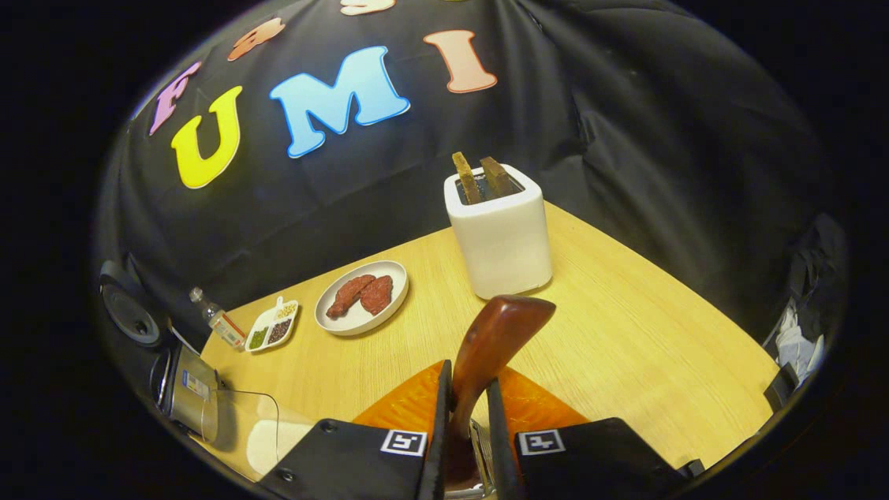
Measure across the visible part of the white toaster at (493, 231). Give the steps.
Actual span ≈ 11.4 cm
Edges: (457, 240), (545, 220)
Apparent span = sqrt((545 - 457)^2 + (240 - 220)^2) = 90 px
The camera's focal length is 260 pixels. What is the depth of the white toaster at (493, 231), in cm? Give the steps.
Depth = focal length * actual span / apparent span = 260 * 11.4 / 90 = 32.9 cm
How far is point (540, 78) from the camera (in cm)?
60.3
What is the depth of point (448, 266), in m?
0.502
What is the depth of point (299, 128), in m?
0.504
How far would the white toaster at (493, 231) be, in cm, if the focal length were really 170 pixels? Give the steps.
Depth = focal length * actual span / apparent span = 170 * 11.4 / 90 = 21.5 cm
